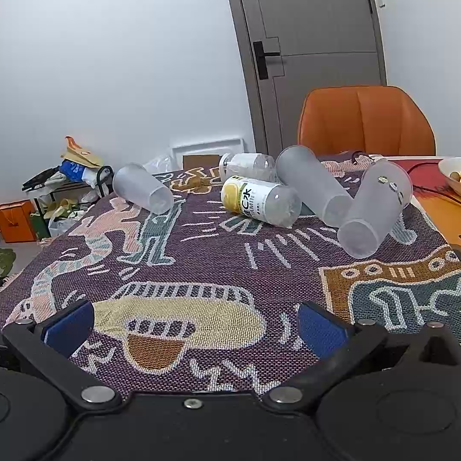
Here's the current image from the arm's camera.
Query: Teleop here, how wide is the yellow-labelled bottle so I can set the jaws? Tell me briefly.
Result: Something like 6.0 cm.
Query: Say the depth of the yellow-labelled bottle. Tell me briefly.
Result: Around 46.0 cm.
